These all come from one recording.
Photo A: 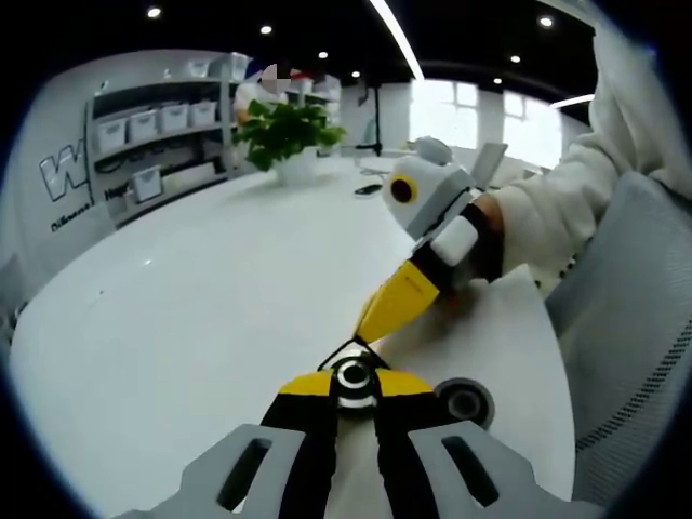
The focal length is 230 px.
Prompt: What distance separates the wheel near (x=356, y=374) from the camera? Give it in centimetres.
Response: approx. 12.0 cm

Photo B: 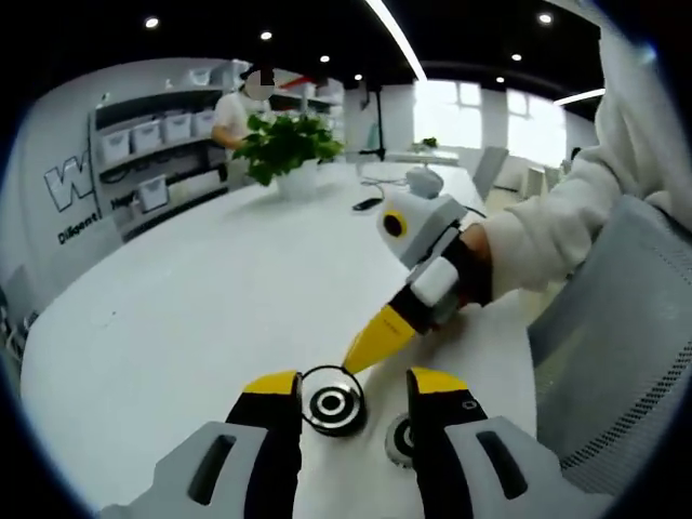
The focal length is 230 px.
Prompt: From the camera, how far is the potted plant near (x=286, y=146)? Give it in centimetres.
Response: approx. 60.7 cm

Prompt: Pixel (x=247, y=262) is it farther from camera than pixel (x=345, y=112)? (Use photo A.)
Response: no

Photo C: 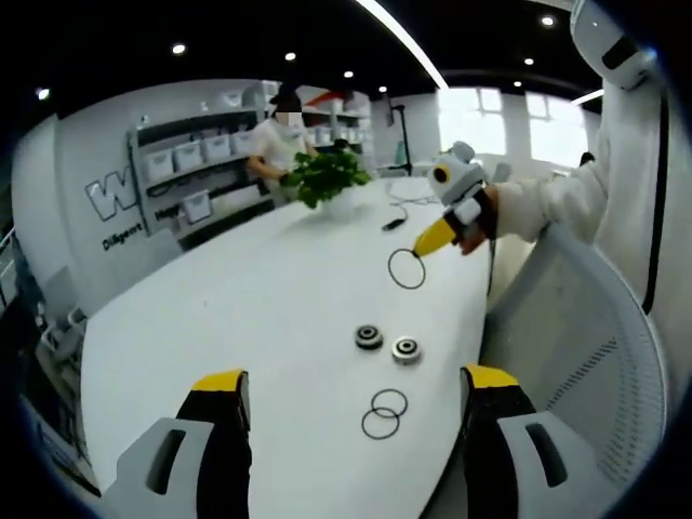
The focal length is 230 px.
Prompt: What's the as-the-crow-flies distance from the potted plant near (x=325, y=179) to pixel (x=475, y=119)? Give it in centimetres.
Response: approx. 515.9 cm

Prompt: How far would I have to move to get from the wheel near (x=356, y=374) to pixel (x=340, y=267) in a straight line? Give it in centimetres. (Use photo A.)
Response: approx. 15.5 cm

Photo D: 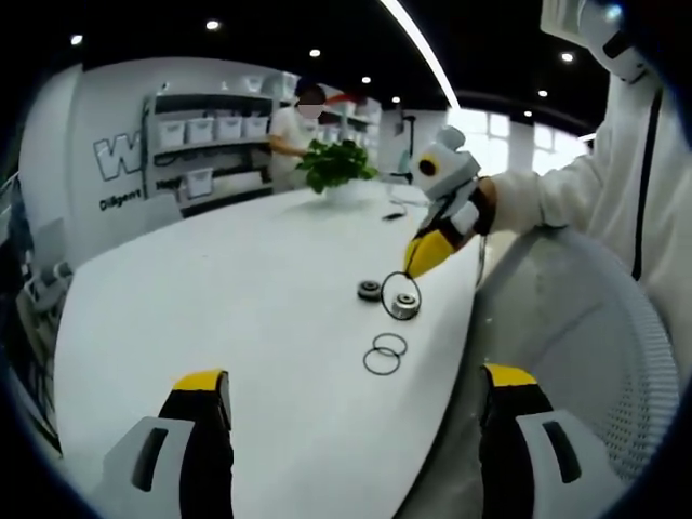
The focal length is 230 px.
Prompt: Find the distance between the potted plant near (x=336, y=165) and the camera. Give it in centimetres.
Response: approx. 87.9 cm

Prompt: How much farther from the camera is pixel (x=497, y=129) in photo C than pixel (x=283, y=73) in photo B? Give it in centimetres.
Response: 98.3 cm

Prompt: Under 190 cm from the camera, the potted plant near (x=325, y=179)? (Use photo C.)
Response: yes

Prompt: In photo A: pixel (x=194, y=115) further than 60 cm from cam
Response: yes

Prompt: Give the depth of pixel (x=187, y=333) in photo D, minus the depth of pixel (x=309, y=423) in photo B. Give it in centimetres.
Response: 13.7 cm

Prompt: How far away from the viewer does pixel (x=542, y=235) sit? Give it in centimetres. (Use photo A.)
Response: approx. 16.0 cm

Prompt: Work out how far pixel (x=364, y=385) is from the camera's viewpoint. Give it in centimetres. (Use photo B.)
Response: approx. 17.3 cm

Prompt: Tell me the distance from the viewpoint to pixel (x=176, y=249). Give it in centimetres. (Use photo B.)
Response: approx. 45.9 cm

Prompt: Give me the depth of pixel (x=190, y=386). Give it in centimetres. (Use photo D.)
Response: approx. 7.0 cm

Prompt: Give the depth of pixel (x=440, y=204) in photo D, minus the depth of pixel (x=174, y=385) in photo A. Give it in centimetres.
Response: 14.5 cm

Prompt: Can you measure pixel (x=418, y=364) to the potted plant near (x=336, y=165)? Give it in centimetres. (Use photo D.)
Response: approx. 83.3 cm

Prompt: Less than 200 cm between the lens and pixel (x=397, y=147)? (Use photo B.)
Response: no

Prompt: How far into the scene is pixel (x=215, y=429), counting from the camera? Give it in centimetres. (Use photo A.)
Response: approx. 9.8 cm

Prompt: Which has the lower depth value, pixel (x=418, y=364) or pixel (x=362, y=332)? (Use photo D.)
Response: pixel (x=418, y=364)

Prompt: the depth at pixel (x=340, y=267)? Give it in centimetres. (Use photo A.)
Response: approx. 26.3 cm

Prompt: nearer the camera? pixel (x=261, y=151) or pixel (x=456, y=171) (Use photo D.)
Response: pixel (x=456, y=171)

